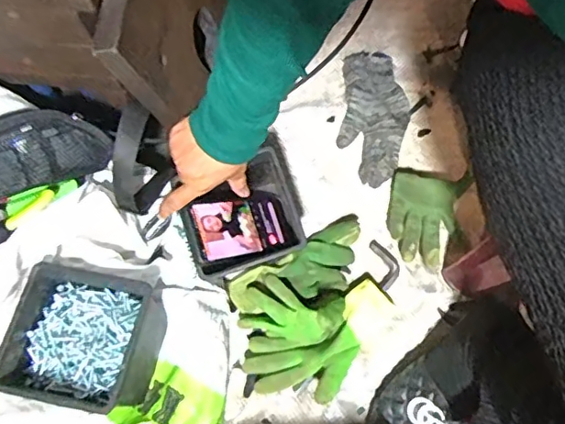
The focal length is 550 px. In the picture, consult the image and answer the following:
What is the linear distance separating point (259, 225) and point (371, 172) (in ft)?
0.558

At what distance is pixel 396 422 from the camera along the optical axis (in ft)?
2.105

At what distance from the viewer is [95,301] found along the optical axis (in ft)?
1.965

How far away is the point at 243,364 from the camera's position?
0.707 metres

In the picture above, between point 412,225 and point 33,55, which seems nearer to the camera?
point 33,55

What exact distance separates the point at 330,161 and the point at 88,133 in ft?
1.093

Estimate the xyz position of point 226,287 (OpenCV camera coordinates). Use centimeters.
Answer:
(-7.2, 9.7, 71.1)

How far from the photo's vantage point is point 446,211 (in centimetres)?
72.2

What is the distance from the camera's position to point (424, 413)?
2.052ft

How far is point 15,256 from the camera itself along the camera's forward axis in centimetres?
55.2

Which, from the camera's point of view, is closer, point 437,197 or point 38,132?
point 38,132

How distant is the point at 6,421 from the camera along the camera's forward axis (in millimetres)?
600

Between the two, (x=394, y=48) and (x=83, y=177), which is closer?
(x=83, y=177)

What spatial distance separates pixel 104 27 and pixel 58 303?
0.966ft

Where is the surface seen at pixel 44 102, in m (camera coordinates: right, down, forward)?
(-0.303, -0.140, 0.724)

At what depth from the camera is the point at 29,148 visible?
57.2cm

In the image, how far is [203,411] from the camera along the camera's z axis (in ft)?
2.129

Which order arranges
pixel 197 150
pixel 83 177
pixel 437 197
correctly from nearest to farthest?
1. pixel 197 150
2. pixel 83 177
3. pixel 437 197

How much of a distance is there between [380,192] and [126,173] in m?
0.347

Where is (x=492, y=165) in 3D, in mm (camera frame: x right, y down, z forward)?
(144, -32, 369)

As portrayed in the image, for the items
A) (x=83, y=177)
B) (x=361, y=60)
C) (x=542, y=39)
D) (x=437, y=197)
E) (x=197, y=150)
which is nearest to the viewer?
(x=542, y=39)

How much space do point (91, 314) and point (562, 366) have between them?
1.505ft

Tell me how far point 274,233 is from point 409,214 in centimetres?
18.1
